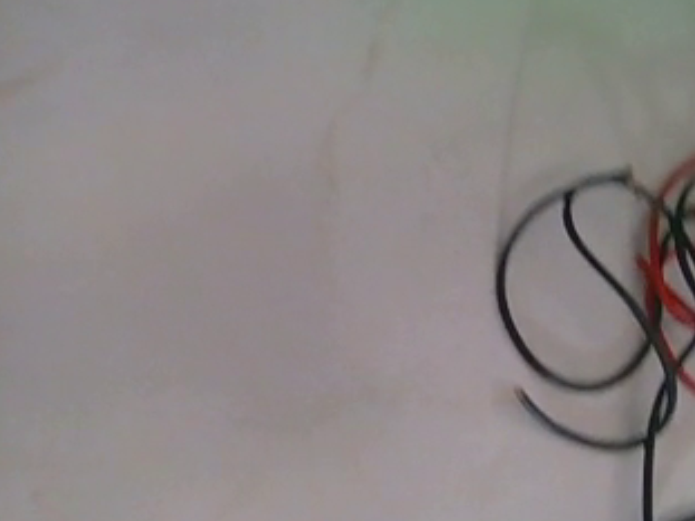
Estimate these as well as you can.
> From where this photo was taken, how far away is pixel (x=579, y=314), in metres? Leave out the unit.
0.317
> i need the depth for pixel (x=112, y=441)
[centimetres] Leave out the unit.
26.2
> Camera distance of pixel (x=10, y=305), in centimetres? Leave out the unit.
27.3
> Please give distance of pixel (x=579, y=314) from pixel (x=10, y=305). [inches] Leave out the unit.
7.6
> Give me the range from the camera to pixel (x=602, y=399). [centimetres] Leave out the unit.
30.5
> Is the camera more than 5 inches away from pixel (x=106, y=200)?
Yes
